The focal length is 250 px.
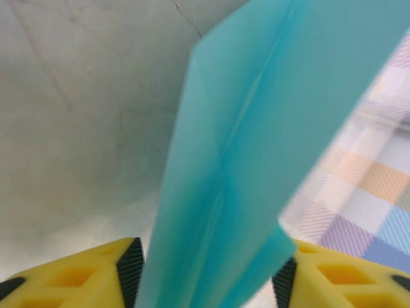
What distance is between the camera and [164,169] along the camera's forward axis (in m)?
0.12

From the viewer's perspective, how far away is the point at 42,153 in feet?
0.26

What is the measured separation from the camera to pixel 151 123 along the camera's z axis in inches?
4.08

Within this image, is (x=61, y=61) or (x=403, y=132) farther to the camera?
(x=403, y=132)

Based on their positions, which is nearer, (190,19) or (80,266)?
(80,266)

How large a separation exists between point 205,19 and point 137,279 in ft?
0.34

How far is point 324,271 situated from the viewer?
2.72 inches

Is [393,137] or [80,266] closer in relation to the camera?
[80,266]

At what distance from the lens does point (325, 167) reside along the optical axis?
12.52 inches

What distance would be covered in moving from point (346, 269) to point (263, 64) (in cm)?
8.7

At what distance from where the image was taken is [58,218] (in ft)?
0.31

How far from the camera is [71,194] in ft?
0.30

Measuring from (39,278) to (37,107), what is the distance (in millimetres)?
47

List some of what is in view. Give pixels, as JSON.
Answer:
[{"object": "paper plane", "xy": [256, 128]}]

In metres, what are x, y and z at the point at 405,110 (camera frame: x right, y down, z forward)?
(0.472, -0.103, 0.579)

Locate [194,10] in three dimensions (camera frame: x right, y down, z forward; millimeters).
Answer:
(-3, -55, 94)

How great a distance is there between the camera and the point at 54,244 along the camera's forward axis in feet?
0.32

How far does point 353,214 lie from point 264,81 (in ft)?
2.02
